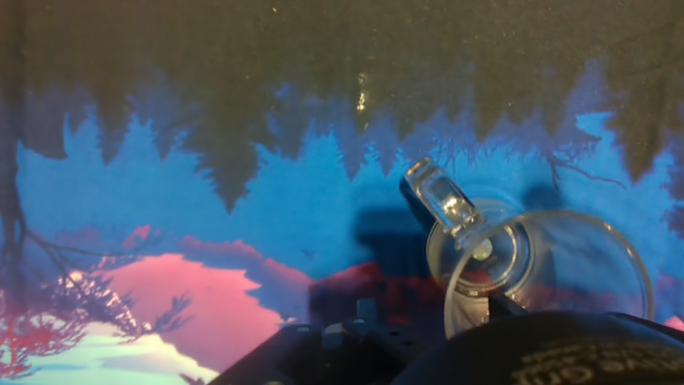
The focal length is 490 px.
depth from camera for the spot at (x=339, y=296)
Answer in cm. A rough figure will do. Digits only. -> 35
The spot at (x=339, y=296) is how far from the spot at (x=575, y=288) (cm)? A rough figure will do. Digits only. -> 16
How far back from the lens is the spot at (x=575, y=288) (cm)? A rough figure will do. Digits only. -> 34
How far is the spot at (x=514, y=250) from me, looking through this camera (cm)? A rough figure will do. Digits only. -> 34
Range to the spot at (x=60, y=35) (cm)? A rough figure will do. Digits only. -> 34
